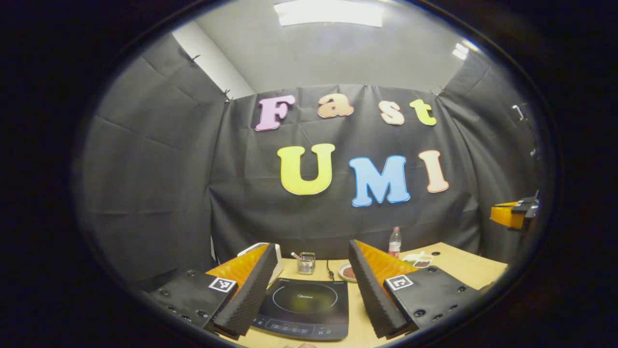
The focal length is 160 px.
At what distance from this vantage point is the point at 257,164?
3.128ft

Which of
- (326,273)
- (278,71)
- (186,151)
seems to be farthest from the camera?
(278,71)

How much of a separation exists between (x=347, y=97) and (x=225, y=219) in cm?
132.2

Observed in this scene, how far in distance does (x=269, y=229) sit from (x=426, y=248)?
3.291ft

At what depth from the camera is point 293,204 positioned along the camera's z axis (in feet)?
2.887

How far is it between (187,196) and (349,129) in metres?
1.146

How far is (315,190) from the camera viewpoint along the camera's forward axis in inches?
34.85

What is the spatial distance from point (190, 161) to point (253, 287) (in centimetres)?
103.5

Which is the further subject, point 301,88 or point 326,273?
point 301,88

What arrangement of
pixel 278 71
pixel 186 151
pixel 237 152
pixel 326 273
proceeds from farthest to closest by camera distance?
pixel 278 71 → pixel 237 152 → pixel 186 151 → pixel 326 273

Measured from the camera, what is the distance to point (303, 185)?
2.946 feet

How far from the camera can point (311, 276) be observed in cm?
59.5

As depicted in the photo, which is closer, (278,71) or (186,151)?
(186,151)

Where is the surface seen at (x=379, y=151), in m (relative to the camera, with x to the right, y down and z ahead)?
(0.444, -0.185, 0.905)

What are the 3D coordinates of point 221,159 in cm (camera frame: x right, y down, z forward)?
(-63.5, -13.8, 98.4)

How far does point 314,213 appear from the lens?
0.861 meters

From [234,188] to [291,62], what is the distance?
226.4cm

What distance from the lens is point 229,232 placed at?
859 mm

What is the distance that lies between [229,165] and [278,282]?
2.874ft

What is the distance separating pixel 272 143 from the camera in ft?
3.209

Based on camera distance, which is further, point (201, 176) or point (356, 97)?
point (356, 97)

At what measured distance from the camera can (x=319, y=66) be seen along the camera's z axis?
1831mm

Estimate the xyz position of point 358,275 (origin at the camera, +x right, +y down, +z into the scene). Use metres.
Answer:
(0.040, 0.092, 0.098)
